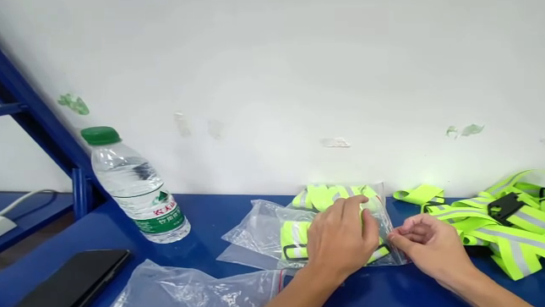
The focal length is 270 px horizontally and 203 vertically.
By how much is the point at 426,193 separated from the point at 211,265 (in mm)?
432

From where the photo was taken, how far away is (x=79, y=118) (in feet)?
1.90

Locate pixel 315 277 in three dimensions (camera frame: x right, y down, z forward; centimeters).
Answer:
(4.2, 17.4, 25.0)

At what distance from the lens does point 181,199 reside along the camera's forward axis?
2.035 feet

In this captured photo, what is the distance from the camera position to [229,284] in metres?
0.29

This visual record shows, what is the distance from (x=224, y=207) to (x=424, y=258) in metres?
0.44

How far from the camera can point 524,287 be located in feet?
0.84

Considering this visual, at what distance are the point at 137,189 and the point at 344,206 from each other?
0.27m

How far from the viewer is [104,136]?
1.193ft

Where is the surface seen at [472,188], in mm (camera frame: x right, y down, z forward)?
(394, 83, 452)

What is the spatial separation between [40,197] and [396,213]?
737mm

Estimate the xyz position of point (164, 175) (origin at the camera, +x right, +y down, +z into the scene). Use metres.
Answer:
(-0.213, 0.069, 0.608)

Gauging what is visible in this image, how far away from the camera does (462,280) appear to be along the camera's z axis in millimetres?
203

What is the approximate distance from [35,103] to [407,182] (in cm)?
64.8

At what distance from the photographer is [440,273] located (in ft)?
0.72

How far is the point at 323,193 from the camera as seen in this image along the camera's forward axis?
18.20 inches

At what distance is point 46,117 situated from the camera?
1.851 ft
